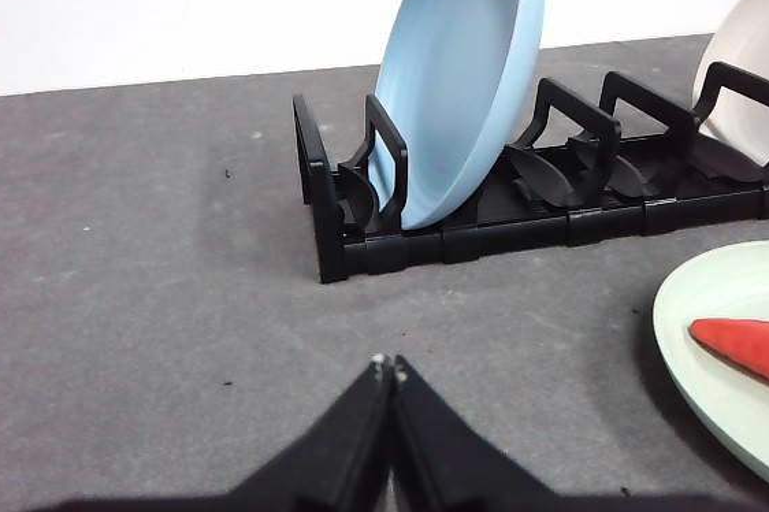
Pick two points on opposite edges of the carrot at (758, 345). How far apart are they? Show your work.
Actual span: about 2.3 cm
Opposite edges: (751, 368), (767, 322)
Apparent span = sqrt((767 - 751)^2 + (368 - 322)^2) = 49 px
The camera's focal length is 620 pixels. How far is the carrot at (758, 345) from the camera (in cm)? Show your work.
Distance from the camera = focal length * actual span / apparent span = 620 * 2.3 / 49 = 29.1 cm
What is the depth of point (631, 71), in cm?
71.0
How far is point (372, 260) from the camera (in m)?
0.367
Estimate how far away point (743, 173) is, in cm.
43.6
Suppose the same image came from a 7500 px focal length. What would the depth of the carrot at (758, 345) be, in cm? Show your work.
Distance from the camera = focal length * actual span / apparent span = 7500 * 2.3 / 49 = 352.0 cm
